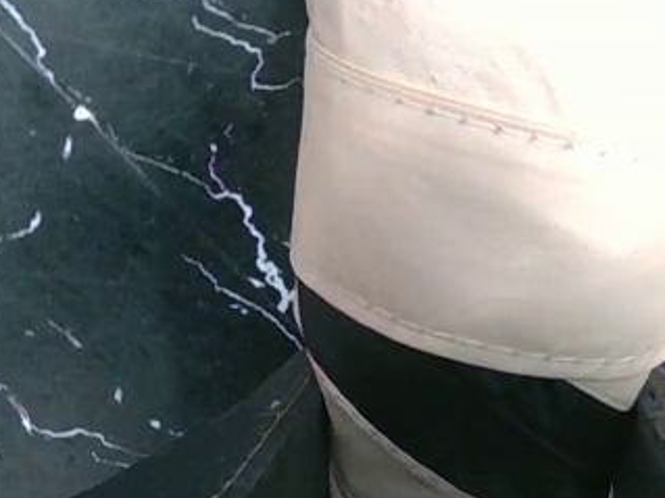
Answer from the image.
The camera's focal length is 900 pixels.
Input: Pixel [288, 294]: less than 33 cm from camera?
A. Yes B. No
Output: A
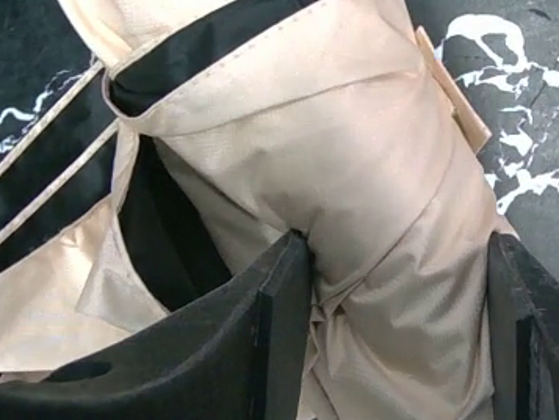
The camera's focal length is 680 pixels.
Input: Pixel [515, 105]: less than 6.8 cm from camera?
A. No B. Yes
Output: A
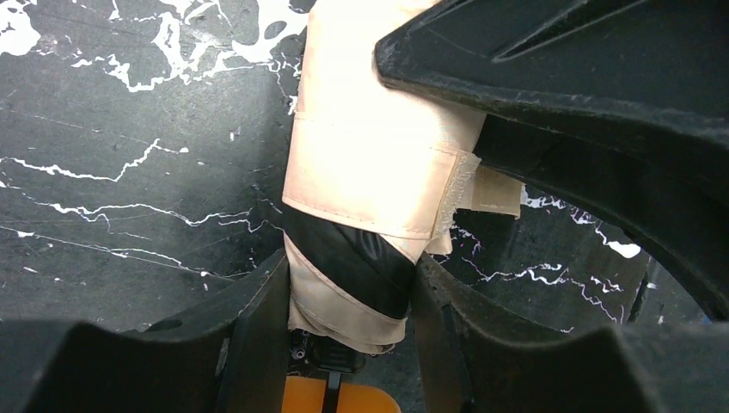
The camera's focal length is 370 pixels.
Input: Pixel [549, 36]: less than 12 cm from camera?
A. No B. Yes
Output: B
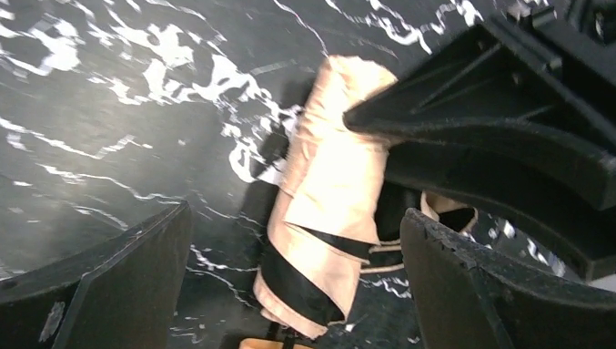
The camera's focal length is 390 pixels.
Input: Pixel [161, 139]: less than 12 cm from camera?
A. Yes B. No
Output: B
